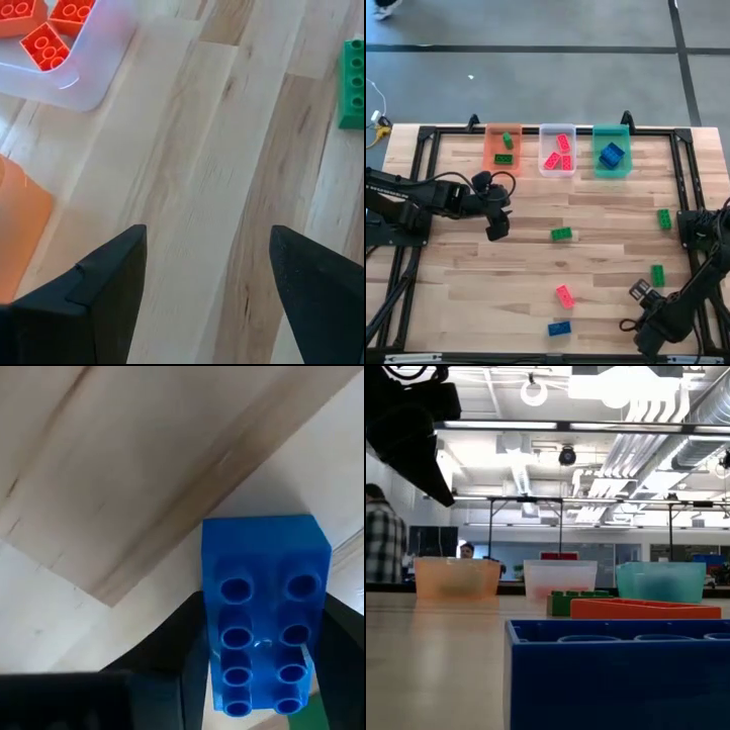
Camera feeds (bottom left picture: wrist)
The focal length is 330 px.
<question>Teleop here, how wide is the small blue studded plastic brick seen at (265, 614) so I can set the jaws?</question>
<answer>3.0 cm</answer>
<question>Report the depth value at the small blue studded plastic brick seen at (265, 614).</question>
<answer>8.2 cm</answer>
